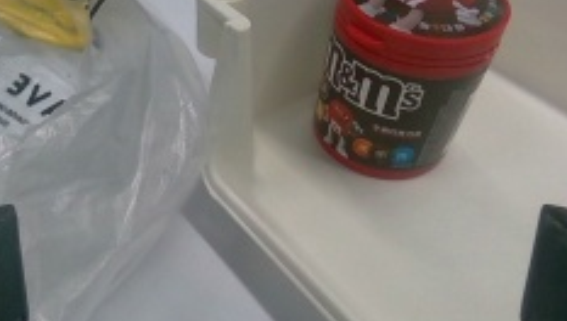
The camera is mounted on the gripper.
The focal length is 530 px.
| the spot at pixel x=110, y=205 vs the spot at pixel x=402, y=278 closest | the spot at pixel x=110, y=205 |
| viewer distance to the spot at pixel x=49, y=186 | 16.3 cm |
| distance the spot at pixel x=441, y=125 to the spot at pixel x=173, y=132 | 11.0 cm |
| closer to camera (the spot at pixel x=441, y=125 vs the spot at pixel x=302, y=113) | the spot at pixel x=441, y=125 |
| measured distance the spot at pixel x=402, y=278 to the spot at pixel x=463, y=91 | 7.6 cm |
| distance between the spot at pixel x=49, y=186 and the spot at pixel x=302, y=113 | 13.8 cm |
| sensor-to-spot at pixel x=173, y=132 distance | 17.7 cm |
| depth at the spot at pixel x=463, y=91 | 21.3 cm |
